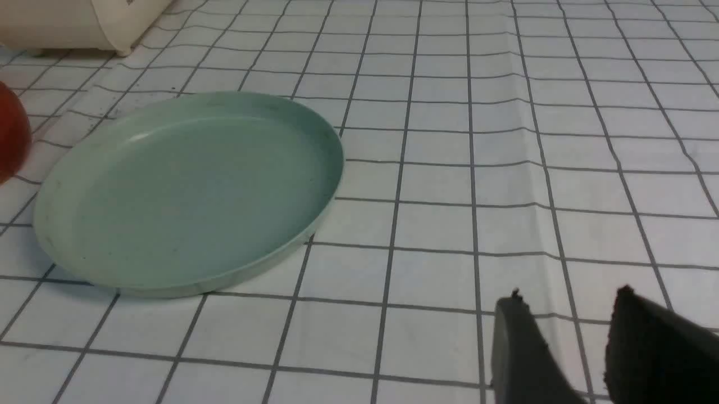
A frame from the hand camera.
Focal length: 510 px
Prompt: Less than 0.2 metres from the camera: is that where the surface at (403, 37) is?
Options: Yes | No
Response: No

Prompt: In this picture, how far from the camera is the surface at (470, 285)?
Options: 0.270 metres | 0.422 metres | 0.173 metres | 0.659 metres
Response: 0.270 metres

Prompt: The surface at (40, 70) is how far from the camera?
Options: 0.820 metres | 0.265 metres | 0.467 metres | 0.151 metres
Response: 0.467 metres

Prompt: Where along the depth axis is the surface at (465, 219), counting from the camera?
Options: 0.306 metres | 0.554 metres
Response: 0.306 metres

